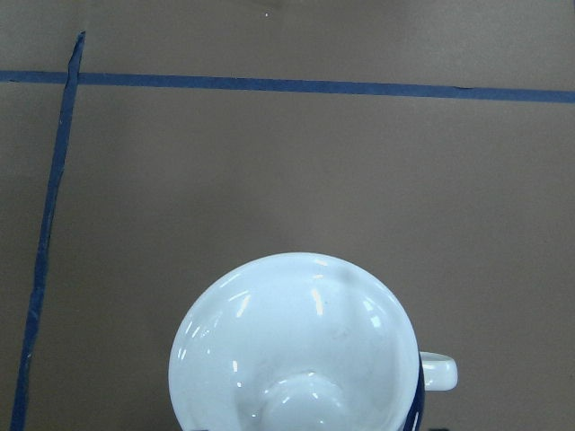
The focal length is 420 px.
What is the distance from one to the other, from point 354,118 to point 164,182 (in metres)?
0.149

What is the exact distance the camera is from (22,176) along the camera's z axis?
311 mm

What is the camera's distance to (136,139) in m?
0.315

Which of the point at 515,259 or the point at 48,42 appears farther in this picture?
the point at 48,42

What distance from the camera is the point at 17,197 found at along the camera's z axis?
1.013 feet

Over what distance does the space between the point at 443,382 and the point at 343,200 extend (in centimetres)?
13.8

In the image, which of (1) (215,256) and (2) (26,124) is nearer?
(1) (215,256)

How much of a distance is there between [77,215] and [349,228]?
19.8cm

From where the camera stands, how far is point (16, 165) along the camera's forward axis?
0.313 metres

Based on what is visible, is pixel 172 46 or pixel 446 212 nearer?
pixel 446 212

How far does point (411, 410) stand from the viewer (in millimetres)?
193

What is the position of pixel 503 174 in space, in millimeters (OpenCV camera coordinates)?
(158, -32, 306)

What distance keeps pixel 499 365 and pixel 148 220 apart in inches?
10.39

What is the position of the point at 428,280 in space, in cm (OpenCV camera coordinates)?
(9.8, 4.4, 29.3)

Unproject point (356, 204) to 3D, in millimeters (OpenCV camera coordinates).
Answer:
(50, -10, 304)

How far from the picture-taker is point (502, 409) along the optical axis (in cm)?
27.7

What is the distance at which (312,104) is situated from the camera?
0.318 meters

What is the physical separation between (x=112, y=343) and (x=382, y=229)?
0.205m

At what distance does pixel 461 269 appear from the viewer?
0.294 meters

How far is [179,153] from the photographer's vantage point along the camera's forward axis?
0.313 metres

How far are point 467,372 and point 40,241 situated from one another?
31.3 cm
